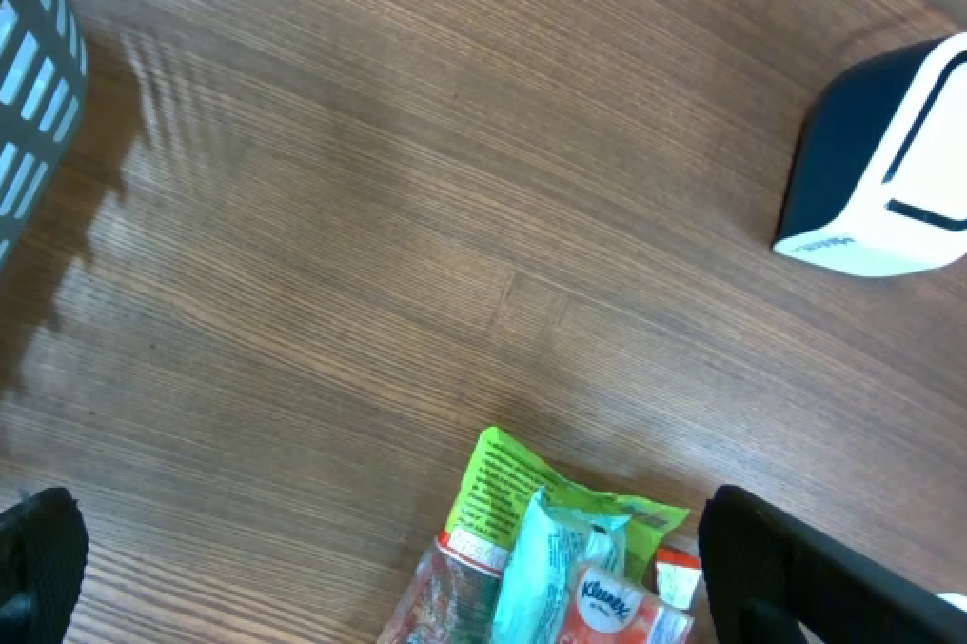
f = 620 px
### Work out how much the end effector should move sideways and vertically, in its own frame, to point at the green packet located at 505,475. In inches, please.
2.4 to the right, then 6.3 down

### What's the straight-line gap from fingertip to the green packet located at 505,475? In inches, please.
10.1

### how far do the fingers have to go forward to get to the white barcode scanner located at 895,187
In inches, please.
9.9

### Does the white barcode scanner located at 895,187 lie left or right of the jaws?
right

